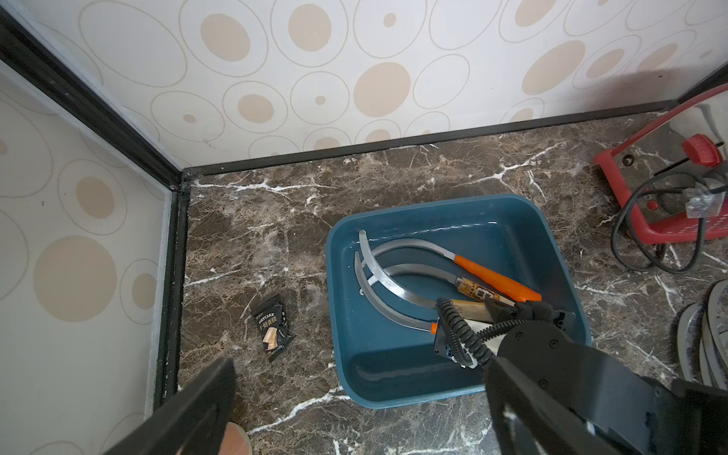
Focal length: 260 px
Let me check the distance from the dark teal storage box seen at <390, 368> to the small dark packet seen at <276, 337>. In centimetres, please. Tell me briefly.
Around 18 cm, point to point.
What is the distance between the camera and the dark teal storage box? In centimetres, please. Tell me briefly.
38 cm.
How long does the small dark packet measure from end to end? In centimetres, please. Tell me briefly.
Somewhere around 7 cm.
